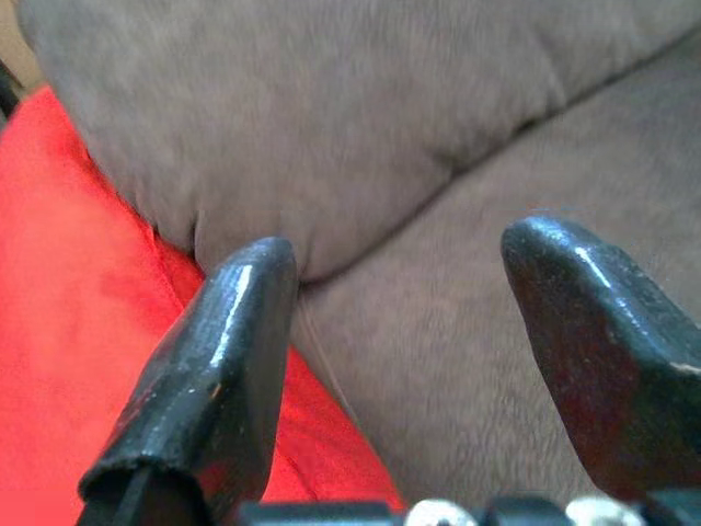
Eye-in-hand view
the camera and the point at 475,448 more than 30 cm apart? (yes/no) no
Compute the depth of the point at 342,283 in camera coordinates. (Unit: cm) 25.0 cm
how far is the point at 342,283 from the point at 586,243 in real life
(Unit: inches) 7.1 in
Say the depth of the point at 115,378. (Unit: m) 0.180 m
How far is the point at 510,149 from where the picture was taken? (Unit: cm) 27.5 cm
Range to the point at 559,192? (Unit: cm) 24.9 cm
